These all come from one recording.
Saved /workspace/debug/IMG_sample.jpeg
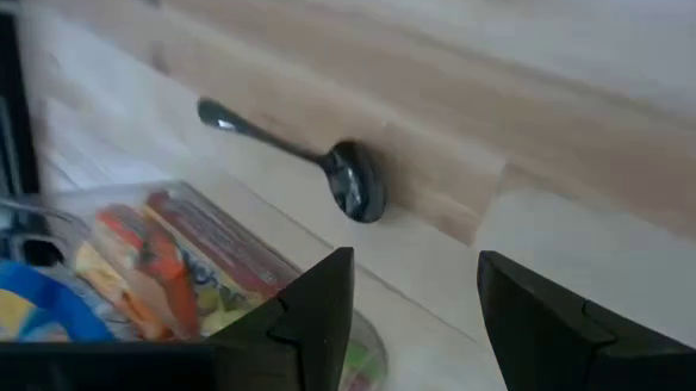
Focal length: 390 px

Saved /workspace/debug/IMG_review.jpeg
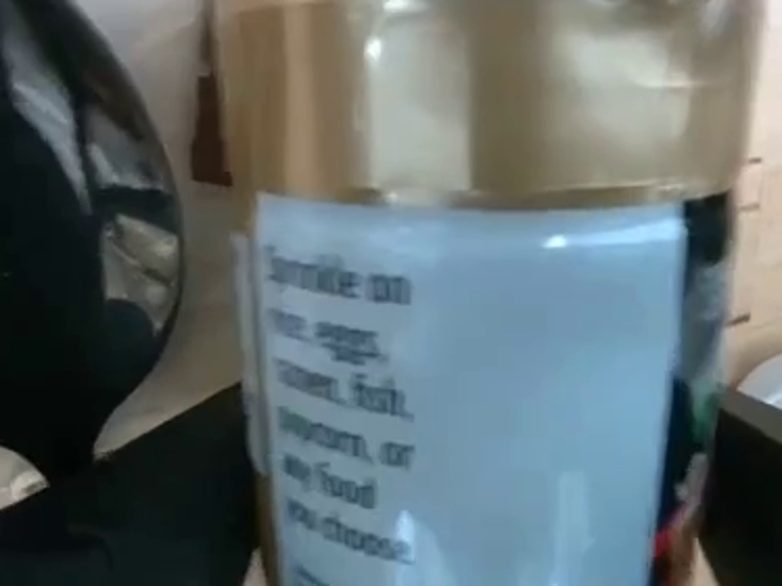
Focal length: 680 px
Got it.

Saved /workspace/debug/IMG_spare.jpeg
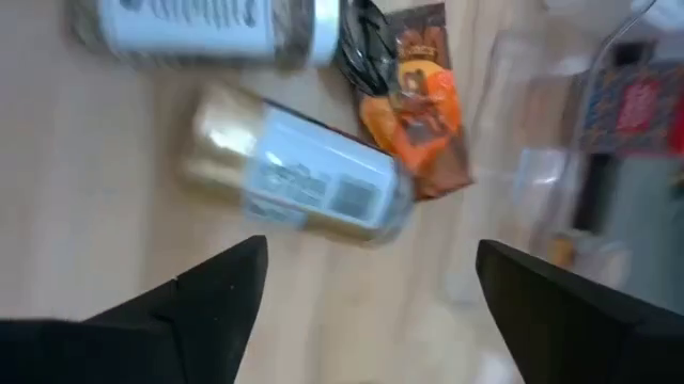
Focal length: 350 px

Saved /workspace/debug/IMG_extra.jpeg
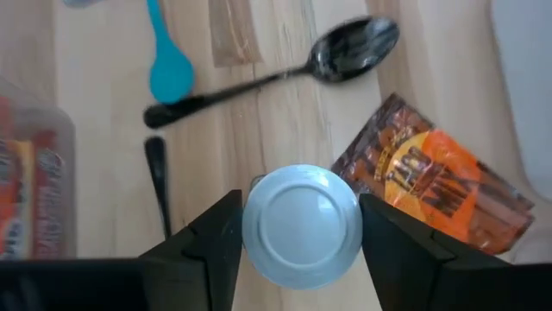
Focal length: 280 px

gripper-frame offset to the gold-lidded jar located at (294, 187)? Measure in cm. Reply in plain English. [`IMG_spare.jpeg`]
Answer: Reaching the gold-lidded jar located at (294, 187) means the fingers travel 3.3 centimetres to the left, 0.3 centimetres up and 5.4 centimetres forward.
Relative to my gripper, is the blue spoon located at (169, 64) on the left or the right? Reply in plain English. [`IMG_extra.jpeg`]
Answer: The lateral correction needed for the blue spoon located at (169, 64) is to the left.
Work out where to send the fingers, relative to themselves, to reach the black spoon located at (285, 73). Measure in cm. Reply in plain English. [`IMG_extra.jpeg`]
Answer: To touch the black spoon located at (285, 73), the robot must shift its gripper 0.3 centimetres to the left, 4.0 centimetres up and 14.2 centimetres forward.
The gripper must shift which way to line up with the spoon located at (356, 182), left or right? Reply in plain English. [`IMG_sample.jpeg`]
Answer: The lateral correction needed for the spoon located at (356, 182) is to the left.
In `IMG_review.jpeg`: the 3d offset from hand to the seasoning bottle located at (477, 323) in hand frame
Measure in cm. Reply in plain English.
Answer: Seen from the gripper's frame, the fingertips reach the seasoning bottle located at (477, 323) by moving 0.5 centimetres to the left, 3.2 centimetres up and 4.3 centimetres back.
